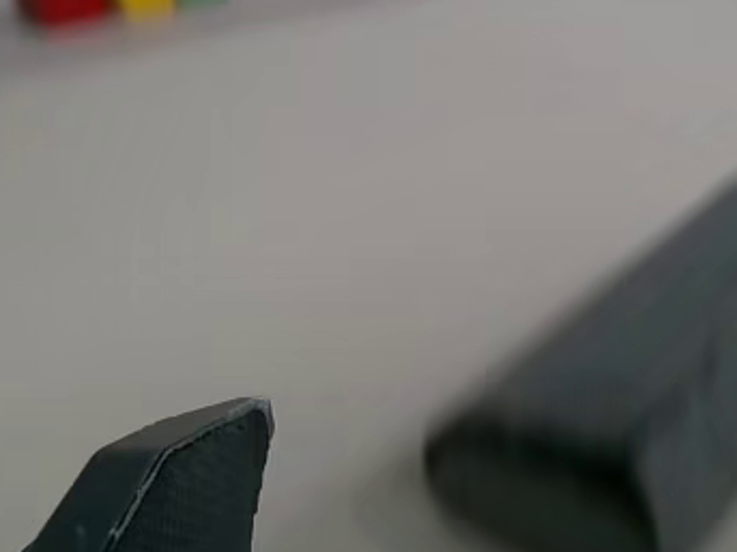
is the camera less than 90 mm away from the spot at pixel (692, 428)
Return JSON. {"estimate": false}
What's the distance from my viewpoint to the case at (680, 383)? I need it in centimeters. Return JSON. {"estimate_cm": 16.9}
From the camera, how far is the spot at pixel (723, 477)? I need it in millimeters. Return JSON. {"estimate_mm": 166}
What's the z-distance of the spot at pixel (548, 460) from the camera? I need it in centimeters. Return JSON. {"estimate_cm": 15.9}
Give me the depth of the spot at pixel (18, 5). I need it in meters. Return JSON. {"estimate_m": 0.577}
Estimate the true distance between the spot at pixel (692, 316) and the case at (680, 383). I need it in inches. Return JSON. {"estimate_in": 1.2}
